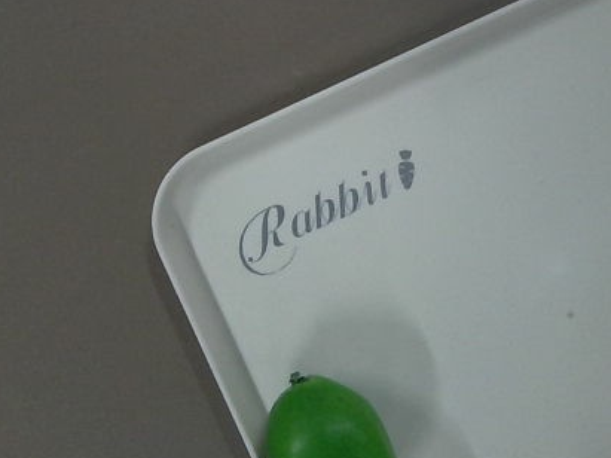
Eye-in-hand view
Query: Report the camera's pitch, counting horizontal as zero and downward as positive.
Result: 88°.
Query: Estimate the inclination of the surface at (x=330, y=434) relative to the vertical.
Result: 67°.
